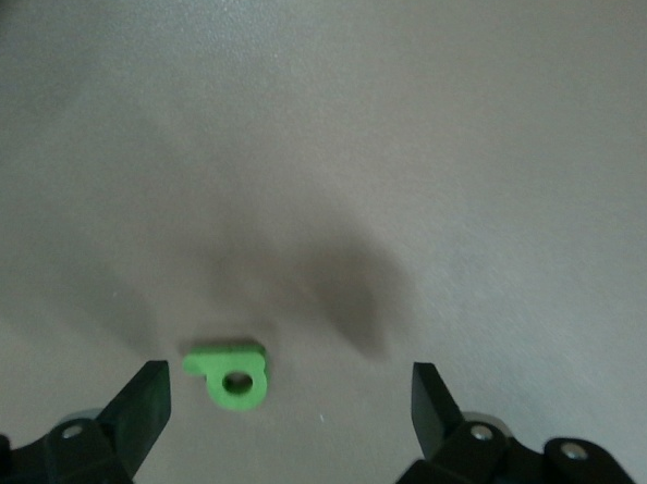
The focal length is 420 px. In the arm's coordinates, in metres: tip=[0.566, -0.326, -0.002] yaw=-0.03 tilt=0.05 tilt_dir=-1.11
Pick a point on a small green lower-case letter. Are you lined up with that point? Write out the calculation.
Small green lower-case letter: pixel (228, 373)
Going straight down, the gripper lands at: (291, 380)
Error right in the picture ≈ -0.024 m
Error up in the picture ≈ 0.006 m
Picture right, in the arm's axes = (cos(yaw), sin(yaw)) = (cos(-0.03), sin(-0.03)) = (1.000, -0.030)
Picture up, in the arm's axes = (-sin(yaw), cos(yaw)) = (0.030, 1.000)
Move = error right × picture right + error up × picture up = -0.024 × (1.000, -0.030) + 0.006 × (0.030, 1.000) = (-0.024, 0.007) m
Goal = tip + move = (0.566, -0.326) + (-0.024, 0.007) = (0.542, -0.319) m
Distance to move = √((-0.024)² + 0.007²) = 0.025 m
Lined up (within 0.02 m)? 0.025 ≥ 0.02, so no
